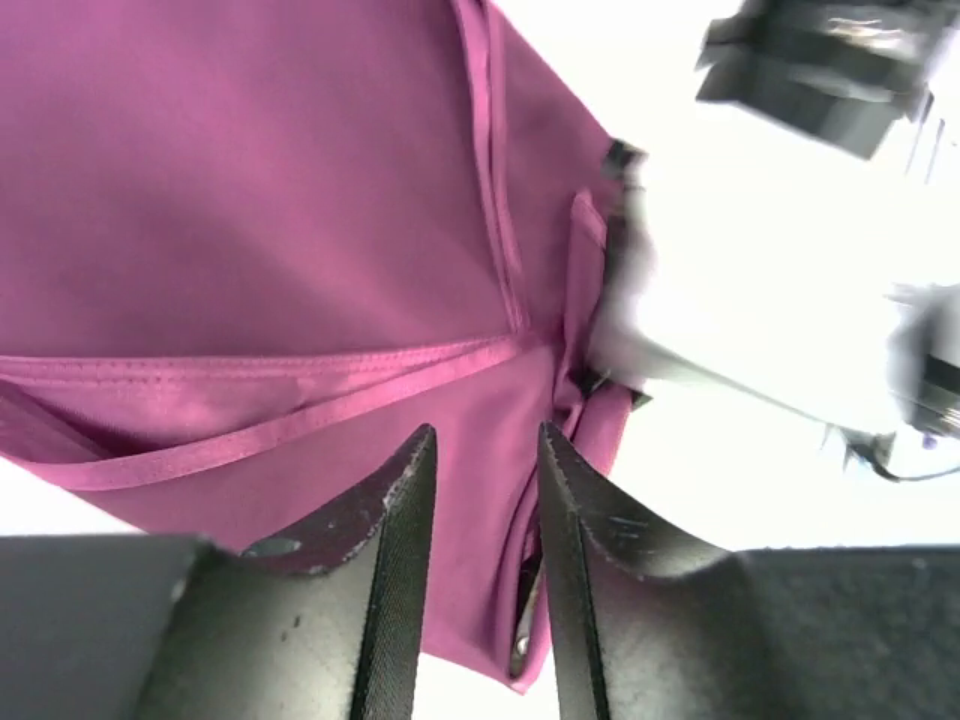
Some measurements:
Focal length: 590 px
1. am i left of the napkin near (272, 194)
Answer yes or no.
no
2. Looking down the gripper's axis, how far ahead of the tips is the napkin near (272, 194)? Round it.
Estimated 10 centimeters.
